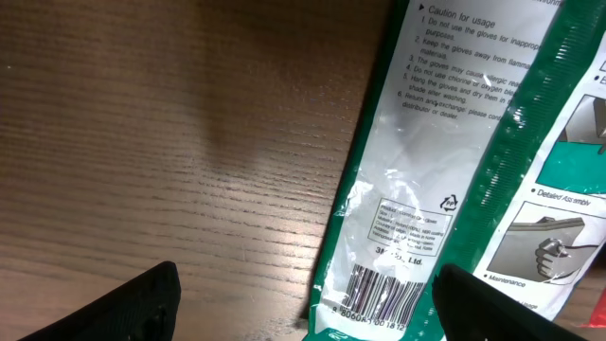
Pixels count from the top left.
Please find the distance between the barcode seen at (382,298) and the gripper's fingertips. roughly 81 mm
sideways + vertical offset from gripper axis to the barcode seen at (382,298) right: 40 mm and down: 56 mm
